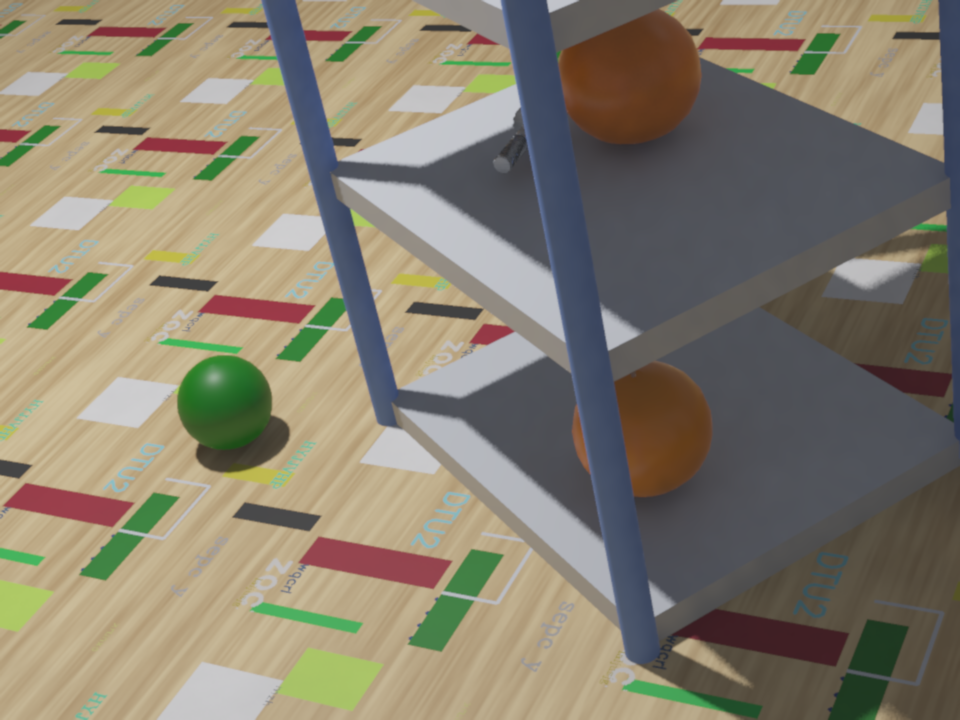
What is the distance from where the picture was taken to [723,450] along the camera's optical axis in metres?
0.89

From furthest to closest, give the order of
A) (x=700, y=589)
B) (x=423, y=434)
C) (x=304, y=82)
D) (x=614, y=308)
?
1. (x=423, y=434)
2. (x=304, y=82)
3. (x=700, y=589)
4. (x=614, y=308)

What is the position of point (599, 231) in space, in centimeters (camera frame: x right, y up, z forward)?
(5.7, 6.1, 79.4)

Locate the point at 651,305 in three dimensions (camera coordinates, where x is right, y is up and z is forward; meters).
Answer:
(0.075, 0.024, 0.732)

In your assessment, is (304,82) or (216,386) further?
(216,386)

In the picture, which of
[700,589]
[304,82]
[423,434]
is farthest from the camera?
[423,434]

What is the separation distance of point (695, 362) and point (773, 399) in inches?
2.38

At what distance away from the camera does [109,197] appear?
1.33 meters

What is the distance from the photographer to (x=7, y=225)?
132.0 centimetres

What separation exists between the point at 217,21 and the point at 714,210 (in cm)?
93.1

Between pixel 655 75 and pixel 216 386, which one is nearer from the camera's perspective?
pixel 655 75

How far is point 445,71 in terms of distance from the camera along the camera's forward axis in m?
1.41

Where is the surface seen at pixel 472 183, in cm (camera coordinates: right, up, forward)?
(-0.4, 9.1, 85.9)

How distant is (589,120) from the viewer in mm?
836

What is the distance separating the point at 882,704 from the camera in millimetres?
744

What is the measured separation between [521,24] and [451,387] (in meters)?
0.40

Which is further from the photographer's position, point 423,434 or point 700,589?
point 423,434

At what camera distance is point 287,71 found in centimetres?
86.7

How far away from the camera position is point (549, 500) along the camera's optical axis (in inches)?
34.67

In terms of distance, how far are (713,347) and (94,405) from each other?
1.313ft

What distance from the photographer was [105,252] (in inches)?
49.20

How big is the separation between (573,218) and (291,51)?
26.3 cm

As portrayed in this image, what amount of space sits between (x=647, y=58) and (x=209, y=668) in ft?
1.24
